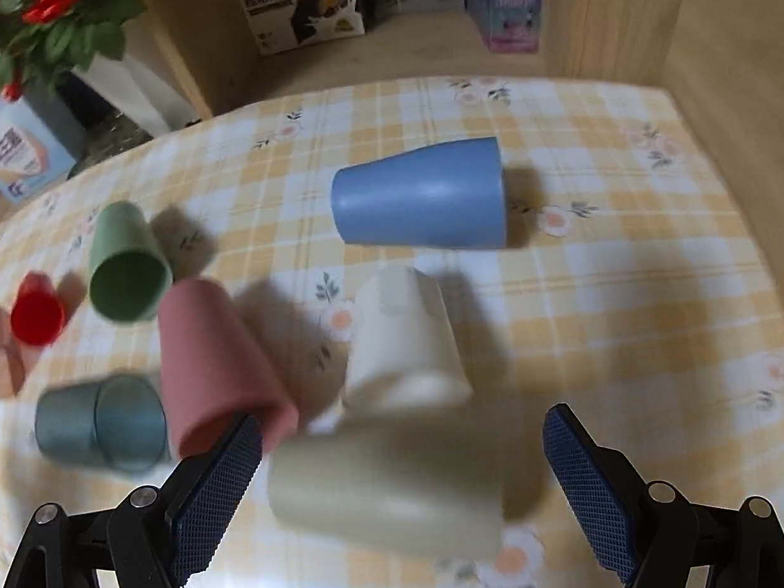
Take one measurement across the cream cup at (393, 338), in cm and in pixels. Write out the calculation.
Real size ≈ 5.1 cm
Opposite edges: (350, 342), (453, 334)
Size in the image = √((453 - 350)² + (342 - 334)²) = 103 px
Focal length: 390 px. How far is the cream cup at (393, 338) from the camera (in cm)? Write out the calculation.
Distance = focal length × real size / size in the image = 390 × 5.1 / 103 = 19.3 cm
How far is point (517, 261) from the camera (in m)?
0.255
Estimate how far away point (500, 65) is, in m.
0.404
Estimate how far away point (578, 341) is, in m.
0.225
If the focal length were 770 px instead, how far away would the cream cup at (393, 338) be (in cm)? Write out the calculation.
Distance = focal length × real size / size in the image = 770 × 5.1 / 103 = 38.1 cm
